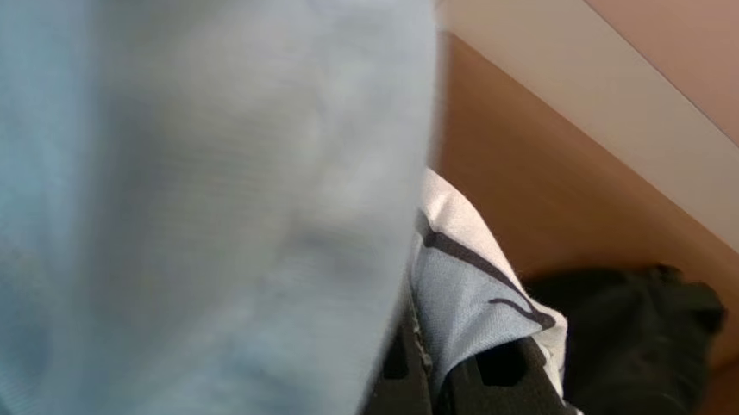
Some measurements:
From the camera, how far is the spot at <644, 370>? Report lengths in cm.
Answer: Roughly 74.4cm
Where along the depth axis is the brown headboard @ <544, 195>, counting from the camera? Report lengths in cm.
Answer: Roughly 77.2cm
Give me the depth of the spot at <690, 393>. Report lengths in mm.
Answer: Roughly 771mm
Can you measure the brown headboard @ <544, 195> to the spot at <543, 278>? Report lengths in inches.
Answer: Roughly 5.9in
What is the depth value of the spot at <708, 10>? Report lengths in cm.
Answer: Roughly 61.3cm
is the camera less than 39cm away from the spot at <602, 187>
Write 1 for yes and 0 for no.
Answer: 0
